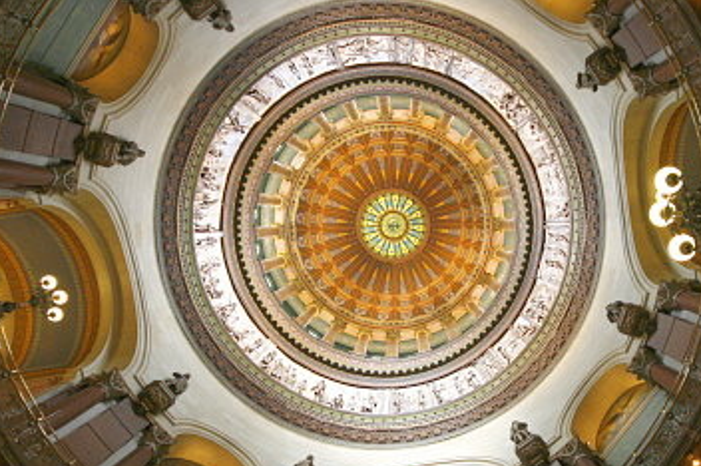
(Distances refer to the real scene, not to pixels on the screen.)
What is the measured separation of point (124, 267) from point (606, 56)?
11.5 meters

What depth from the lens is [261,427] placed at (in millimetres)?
17022

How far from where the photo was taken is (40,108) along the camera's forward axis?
512 inches

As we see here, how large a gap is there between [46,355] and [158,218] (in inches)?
157

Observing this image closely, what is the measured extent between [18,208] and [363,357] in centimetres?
984

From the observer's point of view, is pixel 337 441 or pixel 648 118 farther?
pixel 337 441

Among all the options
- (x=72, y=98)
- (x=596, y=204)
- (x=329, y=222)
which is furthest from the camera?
(x=329, y=222)

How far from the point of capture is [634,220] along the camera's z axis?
15068mm

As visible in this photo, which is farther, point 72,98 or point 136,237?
point 136,237

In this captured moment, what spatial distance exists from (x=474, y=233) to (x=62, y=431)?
42.4 ft

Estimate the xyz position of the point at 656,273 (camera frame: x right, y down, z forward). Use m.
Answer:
(6.74, 0.90, 14.65)

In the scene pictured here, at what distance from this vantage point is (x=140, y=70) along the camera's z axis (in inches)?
607

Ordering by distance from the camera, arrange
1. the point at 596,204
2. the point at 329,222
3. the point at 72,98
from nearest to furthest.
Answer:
the point at 72,98 → the point at 596,204 → the point at 329,222

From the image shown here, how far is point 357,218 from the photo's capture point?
22473 mm

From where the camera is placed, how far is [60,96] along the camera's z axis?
13044 millimetres

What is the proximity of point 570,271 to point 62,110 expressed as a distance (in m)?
11.8

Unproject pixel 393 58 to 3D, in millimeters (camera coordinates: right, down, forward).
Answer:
(1110, -4384, 17566)

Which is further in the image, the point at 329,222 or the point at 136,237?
the point at 329,222

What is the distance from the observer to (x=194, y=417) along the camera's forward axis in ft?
54.4

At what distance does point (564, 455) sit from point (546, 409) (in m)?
1.59

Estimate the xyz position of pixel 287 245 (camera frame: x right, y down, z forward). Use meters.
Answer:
(-1.89, 0.42, 21.17)

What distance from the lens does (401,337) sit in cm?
2133

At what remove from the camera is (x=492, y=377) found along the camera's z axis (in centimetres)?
1755
